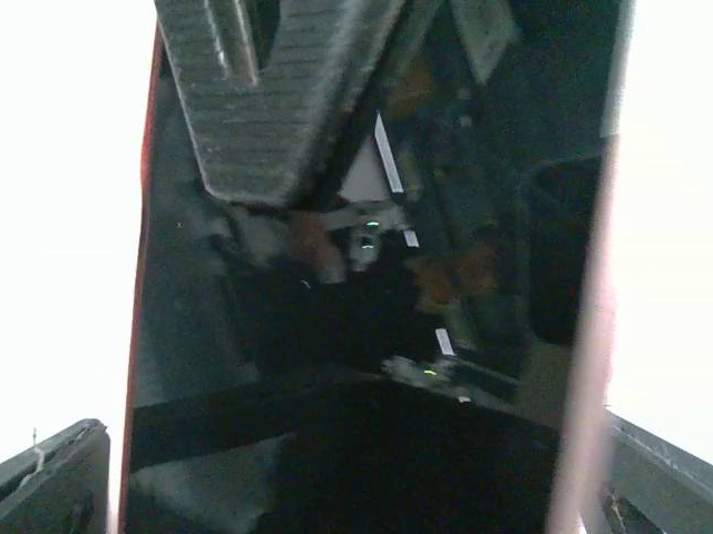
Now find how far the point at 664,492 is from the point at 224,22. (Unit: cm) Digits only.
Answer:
9.3
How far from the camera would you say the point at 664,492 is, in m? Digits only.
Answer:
0.070
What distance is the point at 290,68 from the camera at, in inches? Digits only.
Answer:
2.5
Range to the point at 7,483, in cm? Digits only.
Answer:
6.8
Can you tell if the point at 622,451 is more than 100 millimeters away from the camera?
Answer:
No
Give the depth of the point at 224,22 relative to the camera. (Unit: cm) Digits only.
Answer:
6.8
